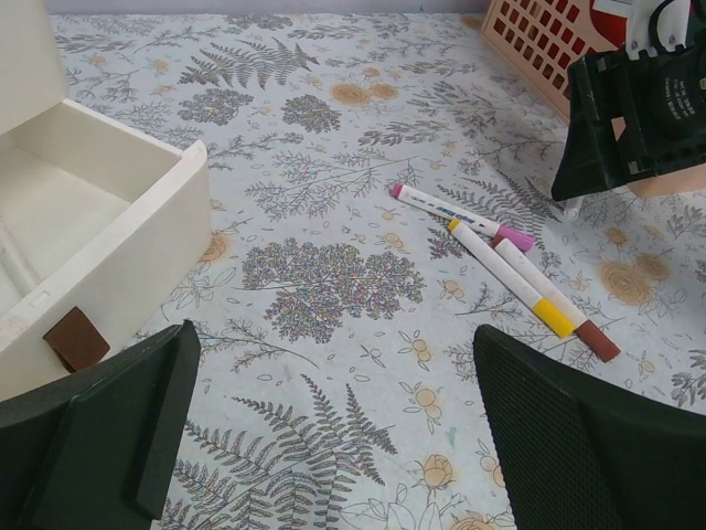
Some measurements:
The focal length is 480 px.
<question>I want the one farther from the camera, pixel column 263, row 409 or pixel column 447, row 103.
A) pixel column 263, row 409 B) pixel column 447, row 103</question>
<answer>B)</answer>
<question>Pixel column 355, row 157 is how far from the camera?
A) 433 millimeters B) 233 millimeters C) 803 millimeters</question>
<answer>A)</answer>
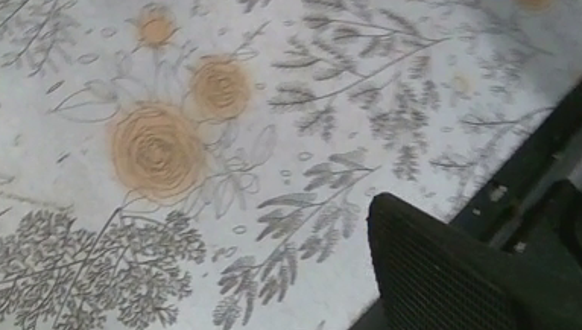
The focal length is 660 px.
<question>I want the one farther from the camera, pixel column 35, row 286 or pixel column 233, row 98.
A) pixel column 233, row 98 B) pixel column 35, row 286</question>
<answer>A)</answer>
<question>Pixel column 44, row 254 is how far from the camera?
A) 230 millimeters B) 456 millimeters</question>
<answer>A)</answer>
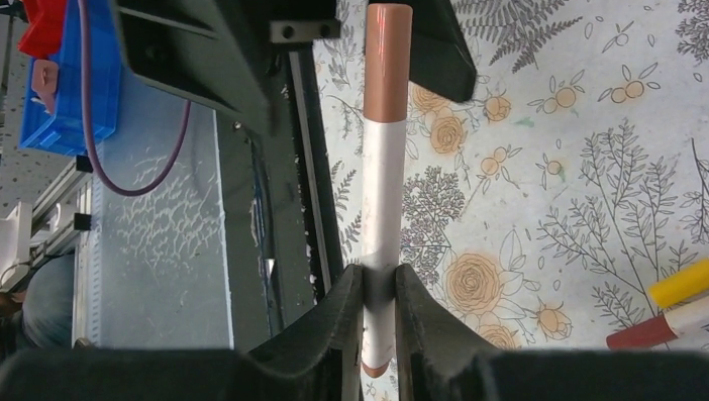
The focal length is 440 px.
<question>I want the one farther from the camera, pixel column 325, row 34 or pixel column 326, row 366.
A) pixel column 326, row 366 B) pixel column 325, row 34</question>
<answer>B)</answer>
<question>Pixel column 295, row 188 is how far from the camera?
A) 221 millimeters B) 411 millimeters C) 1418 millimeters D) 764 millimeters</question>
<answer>B)</answer>
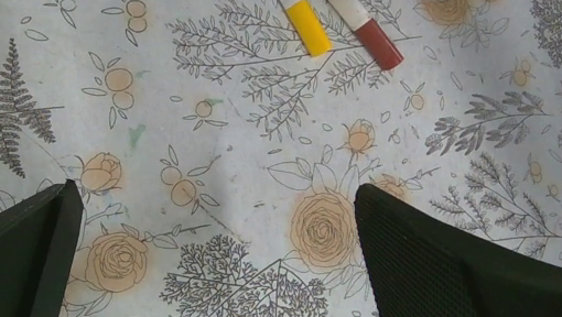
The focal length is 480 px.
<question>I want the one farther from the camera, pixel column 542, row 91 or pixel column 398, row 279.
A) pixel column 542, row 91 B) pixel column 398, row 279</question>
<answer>A)</answer>
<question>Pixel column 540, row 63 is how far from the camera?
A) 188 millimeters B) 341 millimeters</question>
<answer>B)</answer>
